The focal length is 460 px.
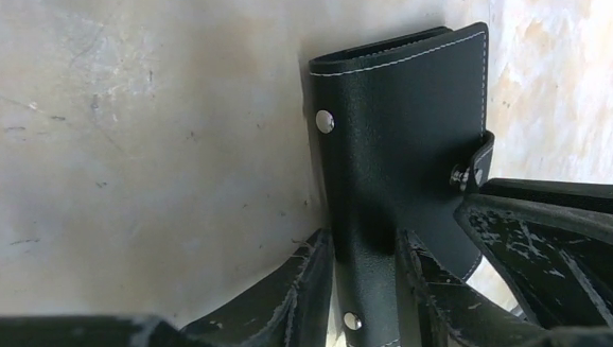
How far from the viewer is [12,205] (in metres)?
0.095

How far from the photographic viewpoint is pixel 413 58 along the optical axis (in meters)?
0.137

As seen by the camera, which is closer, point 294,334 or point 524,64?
point 294,334

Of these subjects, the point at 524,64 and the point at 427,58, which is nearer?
the point at 427,58

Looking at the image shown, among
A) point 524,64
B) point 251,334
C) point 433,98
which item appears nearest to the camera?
point 251,334

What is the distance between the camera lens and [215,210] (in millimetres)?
124

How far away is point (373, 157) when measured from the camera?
13.9cm

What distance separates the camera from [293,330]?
0.074 metres

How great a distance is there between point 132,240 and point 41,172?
0.081 ft

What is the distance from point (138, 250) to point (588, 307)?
0.386 ft

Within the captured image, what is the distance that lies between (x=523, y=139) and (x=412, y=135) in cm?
12.6

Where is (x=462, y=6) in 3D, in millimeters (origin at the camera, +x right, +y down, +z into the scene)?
(62, -66, 175)

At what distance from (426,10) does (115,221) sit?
0.402 feet

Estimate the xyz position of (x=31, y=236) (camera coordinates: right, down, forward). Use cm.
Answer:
(-5.5, 1.3, 9.8)

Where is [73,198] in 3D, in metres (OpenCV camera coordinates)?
(-0.048, 0.005, 0.101)

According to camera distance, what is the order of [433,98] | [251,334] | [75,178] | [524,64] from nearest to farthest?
[251,334], [75,178], [433,98], [524,64]

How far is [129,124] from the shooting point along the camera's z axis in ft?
0.345

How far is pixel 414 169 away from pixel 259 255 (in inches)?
2.27

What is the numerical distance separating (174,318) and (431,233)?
93 mm

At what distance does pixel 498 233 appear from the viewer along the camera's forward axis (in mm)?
137

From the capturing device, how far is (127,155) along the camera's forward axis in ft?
0.349

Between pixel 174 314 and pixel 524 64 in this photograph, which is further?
pixel 524 64

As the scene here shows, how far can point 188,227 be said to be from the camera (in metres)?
0.120
